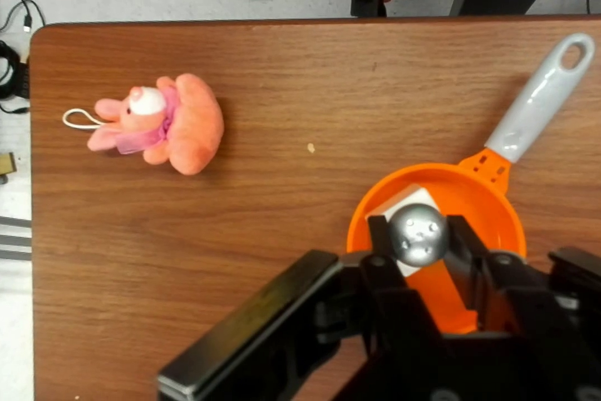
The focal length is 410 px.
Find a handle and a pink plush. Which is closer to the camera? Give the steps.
Handle: pixel (552, 82), depth ≈ 18.8 cm
Pink plush: pixel (167, 120), depth ≈ 23.0 cm
Comparison: 18.8 < 23.0
Answer: handle
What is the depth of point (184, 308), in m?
0.259
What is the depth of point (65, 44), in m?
0.260
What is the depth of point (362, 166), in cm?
24.0
